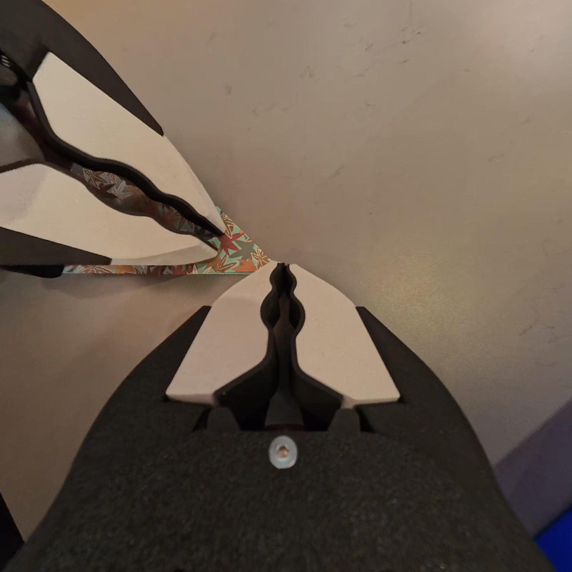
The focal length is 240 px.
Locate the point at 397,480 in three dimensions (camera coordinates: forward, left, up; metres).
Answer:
(0.045, -0.021, -0.037)

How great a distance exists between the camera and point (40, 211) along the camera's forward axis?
0.088 metres

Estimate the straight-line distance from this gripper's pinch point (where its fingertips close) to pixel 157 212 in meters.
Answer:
0.096

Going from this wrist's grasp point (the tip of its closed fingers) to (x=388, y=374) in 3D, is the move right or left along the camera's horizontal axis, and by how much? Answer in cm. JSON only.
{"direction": "right", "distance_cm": 3.0}

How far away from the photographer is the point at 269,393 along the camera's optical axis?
0.250 ft

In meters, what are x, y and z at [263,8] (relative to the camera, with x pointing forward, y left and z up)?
(0.175, 0.017, 0.202)

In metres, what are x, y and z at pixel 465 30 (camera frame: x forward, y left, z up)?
(0.154, -0.115, 0.163)

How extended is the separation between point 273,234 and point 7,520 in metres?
0.239

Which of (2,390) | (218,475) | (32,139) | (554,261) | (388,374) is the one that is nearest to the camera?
(218,475)

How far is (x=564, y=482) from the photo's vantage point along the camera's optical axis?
0.115m

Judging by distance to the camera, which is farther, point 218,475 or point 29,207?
point 29,207

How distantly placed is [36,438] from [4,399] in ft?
0.117

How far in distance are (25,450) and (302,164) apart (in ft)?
0.824

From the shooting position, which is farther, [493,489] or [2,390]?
[2,390]

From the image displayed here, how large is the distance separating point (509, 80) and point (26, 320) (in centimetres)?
34.6

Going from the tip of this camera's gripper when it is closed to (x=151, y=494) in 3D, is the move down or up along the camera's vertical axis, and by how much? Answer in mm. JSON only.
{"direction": "down", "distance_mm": 48}

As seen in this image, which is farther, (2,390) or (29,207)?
(2,390)

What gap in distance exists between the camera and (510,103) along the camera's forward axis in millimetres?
144

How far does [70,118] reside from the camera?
0.091 meters

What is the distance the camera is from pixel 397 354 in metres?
0.075

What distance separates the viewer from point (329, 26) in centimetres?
16.6

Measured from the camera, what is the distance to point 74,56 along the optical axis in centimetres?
9.0

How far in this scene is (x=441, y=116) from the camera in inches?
5.83

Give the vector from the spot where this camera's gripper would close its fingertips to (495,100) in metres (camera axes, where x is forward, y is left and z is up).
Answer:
(0.002, -0.127, 0.102)

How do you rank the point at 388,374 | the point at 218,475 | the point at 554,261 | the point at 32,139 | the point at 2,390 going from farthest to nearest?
the point at 2,390
the point at 554,261
the point at 32,139
the point at 388,374
the point at 218,475

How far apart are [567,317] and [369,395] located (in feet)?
0.457

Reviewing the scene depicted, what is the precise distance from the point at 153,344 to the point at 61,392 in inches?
2.67
